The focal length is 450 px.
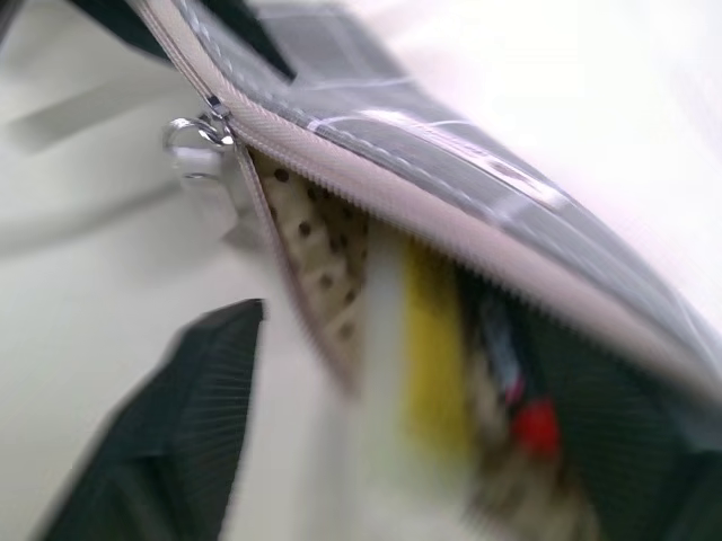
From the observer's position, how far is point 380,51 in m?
0.199

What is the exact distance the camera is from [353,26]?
0.198m

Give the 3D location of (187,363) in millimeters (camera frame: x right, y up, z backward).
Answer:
(-26, -15, -69)

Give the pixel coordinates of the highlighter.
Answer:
[434,351]

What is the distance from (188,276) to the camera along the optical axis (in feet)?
0.472

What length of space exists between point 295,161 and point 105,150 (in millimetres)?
103

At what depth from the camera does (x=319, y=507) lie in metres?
0.110

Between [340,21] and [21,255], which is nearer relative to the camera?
[21,255]

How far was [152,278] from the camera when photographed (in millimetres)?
143

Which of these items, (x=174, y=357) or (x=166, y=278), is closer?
(x=174, y=357)

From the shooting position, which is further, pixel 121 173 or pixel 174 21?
pixel 121 173

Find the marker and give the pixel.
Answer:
(530, 423)

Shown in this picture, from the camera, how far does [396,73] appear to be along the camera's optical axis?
0.197m

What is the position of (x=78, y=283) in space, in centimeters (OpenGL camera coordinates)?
(-8.7, -0.4, -13.8)

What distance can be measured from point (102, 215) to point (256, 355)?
9.0cm

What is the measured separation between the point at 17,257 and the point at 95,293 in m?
0.026

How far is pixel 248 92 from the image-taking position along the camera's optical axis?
0.305 ft

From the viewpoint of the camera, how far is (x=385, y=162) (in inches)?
3.00
